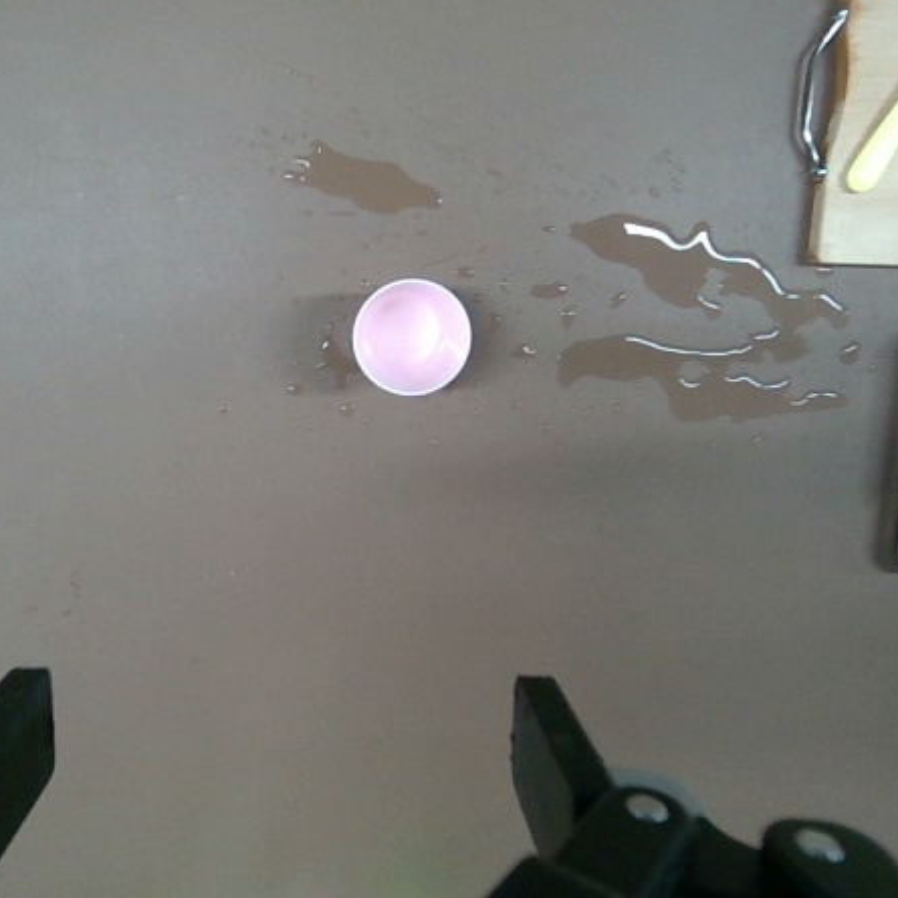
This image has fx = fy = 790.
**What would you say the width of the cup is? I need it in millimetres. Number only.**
79

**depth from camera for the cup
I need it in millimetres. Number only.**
539

